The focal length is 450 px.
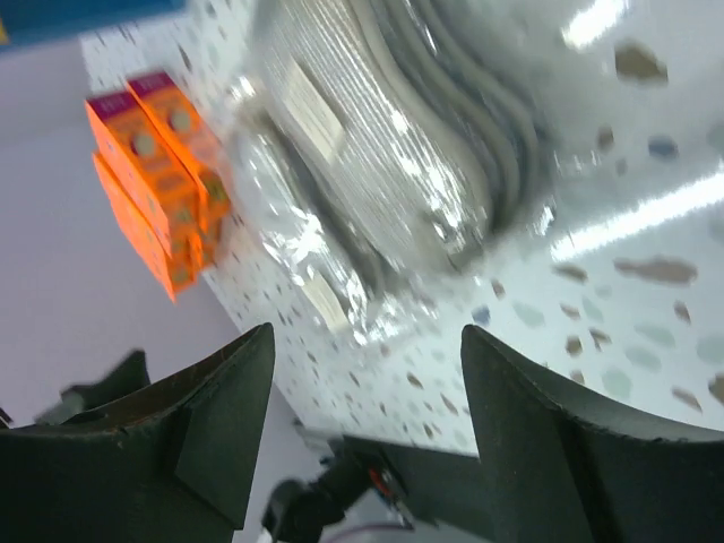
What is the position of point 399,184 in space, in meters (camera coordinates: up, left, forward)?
(0.039, -0.012, 0.187)

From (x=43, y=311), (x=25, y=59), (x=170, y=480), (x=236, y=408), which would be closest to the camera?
(x=170, y=480)

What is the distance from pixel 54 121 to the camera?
79.9 centimetres

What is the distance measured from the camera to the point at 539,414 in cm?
8.0

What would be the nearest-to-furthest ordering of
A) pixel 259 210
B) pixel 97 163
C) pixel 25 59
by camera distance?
pixel 259 210 → pixel 97 163 → pixel 25 59

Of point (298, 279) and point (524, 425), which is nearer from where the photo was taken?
point (524, 425)

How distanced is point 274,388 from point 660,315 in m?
0.794

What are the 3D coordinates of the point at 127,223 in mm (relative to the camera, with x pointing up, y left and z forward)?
(79, 349, 632)

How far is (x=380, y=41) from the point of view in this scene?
0.533ft

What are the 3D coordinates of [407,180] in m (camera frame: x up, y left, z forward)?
(0.040, -0.015, 0.182)

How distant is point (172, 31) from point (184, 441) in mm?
442

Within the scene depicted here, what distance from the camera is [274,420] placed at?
0.889 meters

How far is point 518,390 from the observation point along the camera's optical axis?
90 millimetres

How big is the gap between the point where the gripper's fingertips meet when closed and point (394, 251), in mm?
81

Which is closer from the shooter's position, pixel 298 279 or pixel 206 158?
pixel 298 279

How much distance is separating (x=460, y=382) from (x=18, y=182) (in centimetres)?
86.9

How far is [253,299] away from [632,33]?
22.99 inches

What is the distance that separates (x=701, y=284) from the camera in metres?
0.174

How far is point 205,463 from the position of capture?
0.086 meters

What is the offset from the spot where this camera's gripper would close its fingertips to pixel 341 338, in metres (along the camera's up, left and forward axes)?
(-0.047, 0.031, 0.333)

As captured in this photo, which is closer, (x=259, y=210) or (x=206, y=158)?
(x=259, y=210)

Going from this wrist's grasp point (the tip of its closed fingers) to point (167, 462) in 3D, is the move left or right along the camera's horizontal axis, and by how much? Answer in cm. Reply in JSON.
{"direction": "left", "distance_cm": 3.1}

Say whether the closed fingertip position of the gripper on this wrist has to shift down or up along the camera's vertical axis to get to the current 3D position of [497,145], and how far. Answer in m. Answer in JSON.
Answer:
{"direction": "up", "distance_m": 0.069}

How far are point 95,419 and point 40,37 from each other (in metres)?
0.359

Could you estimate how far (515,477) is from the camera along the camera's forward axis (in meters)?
0.093

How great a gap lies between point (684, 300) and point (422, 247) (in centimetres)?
11.1

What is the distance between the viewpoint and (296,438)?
90.1 cm
